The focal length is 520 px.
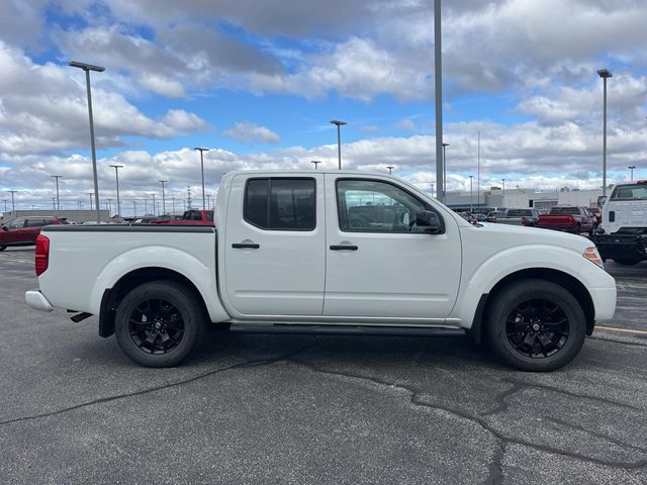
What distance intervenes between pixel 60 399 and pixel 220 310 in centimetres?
155

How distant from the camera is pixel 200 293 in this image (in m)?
5.02

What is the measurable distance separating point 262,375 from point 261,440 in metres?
1.34

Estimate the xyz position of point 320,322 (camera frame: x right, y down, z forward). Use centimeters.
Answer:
(-2, 78, 502)

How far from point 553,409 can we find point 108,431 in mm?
3362

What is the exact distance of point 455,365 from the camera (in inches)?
202

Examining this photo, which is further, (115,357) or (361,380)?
(115,357)

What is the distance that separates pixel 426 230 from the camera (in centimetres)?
478

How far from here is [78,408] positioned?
13.7 ft

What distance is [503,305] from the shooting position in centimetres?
475

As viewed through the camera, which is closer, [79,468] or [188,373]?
[79,468]

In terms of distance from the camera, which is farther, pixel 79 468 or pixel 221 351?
pixel 221 351

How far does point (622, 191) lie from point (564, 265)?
8903 millimetres

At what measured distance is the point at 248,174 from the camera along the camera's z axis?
5152mm

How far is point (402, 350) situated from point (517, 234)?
5.90ft

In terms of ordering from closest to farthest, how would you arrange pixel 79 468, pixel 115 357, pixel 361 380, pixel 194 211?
pixel 79 468 < pixel 361 380 < pixel 115 357 < pixel 194 211

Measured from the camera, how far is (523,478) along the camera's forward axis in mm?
3037

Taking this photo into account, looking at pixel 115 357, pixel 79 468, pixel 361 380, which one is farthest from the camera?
pixel 115 357

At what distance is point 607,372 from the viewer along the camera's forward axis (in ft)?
15.9

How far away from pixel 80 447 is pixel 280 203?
2.64 meters

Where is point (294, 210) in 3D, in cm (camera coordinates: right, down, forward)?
(-28, -31, 499)

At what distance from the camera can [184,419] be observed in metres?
3.91

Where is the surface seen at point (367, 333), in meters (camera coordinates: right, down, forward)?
(0.41, 0.86, 4.82)
